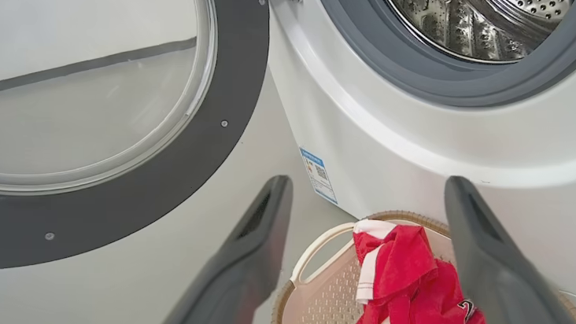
### How far away does the spot at [308, 47] sit from the point where this was shot in millimeters?
The distance between the camera and the spot at [308, 47] comes out to 509 mm.

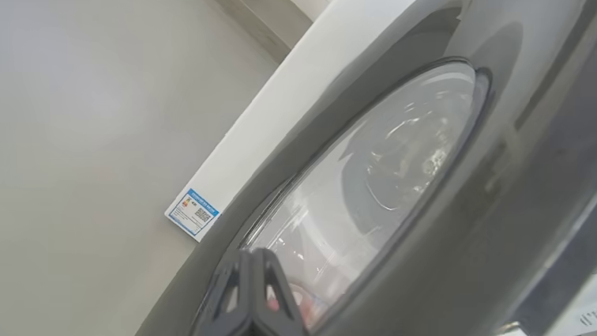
### How far away does the spot at [65, 292] sit from the point where this was shot in millimeters?
The distance between the camera and the spot at [65, 292] comes out to 603 mm.

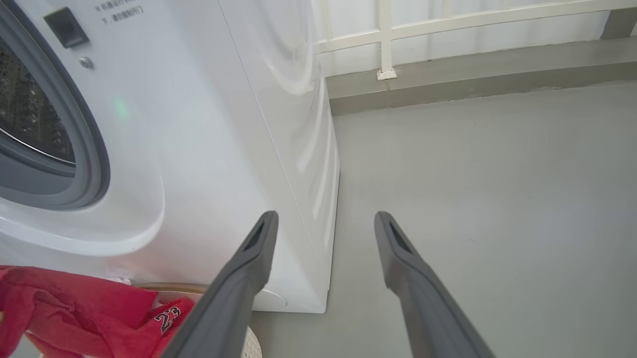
### How far away does the spot at [393, 160] sit from the point where this was shot in millimeters?
The distance between the camera and the spot at [393, 160] comes out to 706 mm.

